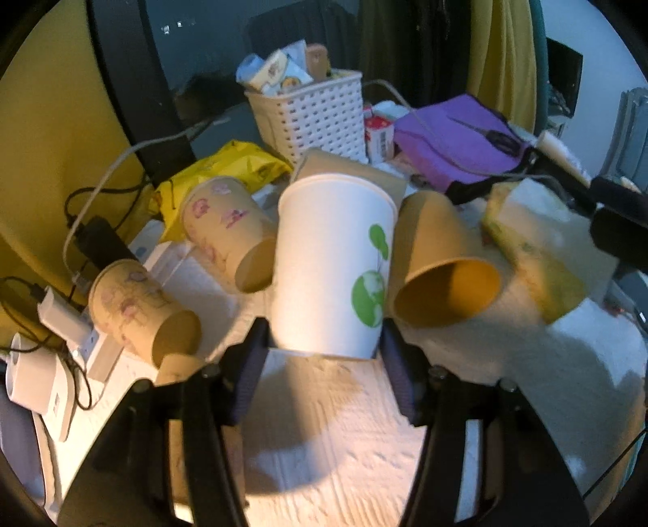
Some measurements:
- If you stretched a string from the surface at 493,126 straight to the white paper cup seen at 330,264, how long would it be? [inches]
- 14.0 inches.
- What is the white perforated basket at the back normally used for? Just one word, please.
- Storage
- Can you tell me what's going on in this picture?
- A black two-fingered gripper is positioned around an upside-down white cup with green leaf marks, on a cluttered table with several brown paper cups, a white basket, cables and other items.
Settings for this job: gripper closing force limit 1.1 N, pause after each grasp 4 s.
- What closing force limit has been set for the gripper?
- The gripper's closing force limit is set to 1.1 N.
